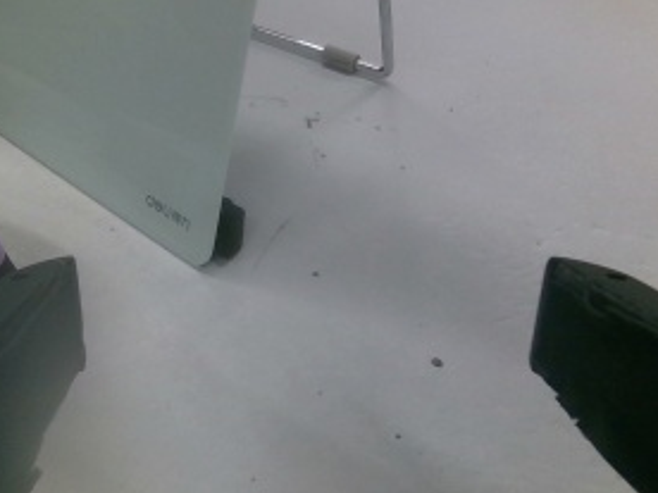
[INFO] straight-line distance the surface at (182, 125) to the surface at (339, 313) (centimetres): 7.6
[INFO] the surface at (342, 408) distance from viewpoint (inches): 5.5
